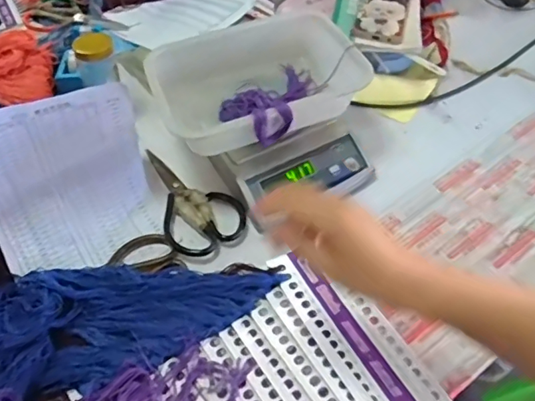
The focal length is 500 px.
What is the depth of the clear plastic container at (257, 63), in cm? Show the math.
Edges: (163, 118), (367, 59)
Physical size ≈ 30.3 cm
Size in the image = sqrt((367 - 163)^2 + (118 - 59)^2) = 212 px
Depth = focal length * physical size / size in the image = 500 * 30.3 / 212 = 71.5 cm
